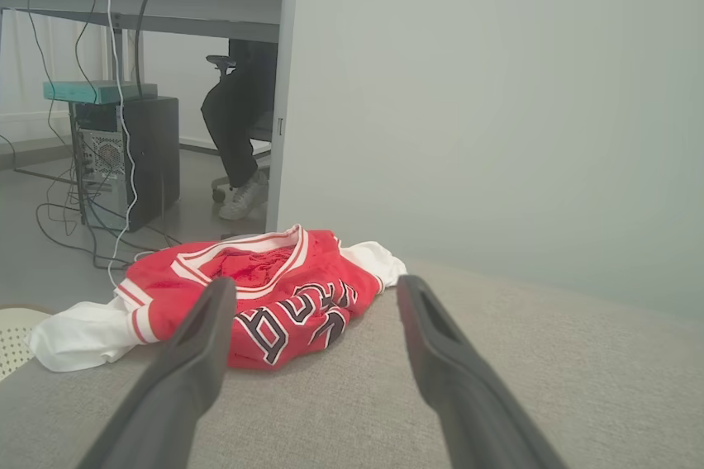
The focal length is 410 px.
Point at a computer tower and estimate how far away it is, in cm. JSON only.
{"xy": [108, 182], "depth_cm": 142.8}
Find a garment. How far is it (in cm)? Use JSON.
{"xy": [310, 281], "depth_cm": 34.7}
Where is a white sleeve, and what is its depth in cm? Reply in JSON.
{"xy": [82, 338], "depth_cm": 31.4}
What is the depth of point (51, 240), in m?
1.448
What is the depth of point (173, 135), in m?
1.753
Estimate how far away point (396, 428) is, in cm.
27.7
